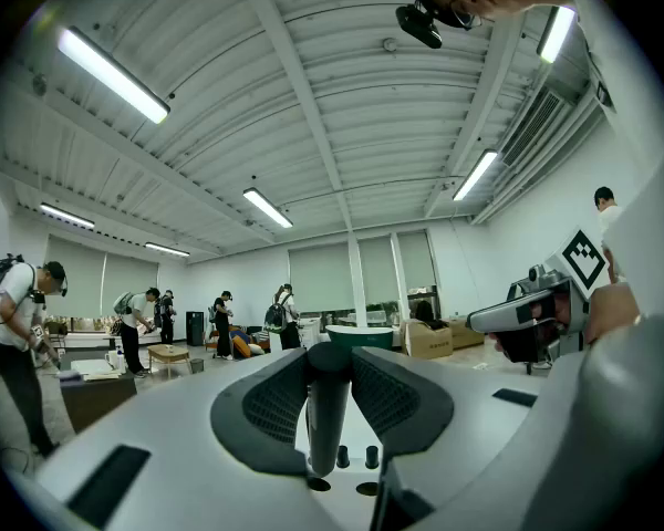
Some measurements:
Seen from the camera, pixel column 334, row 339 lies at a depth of 270 centimeters.
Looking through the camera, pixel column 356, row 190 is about 258 centimeters away.
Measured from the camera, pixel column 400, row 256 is 350 centimeters away.
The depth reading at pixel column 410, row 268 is 349 centimeters.
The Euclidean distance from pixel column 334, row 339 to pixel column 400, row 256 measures 219 centimeters.
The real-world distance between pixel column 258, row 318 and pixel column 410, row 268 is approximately 377 centimeters.
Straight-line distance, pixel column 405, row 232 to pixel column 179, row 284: 636 centimeters.
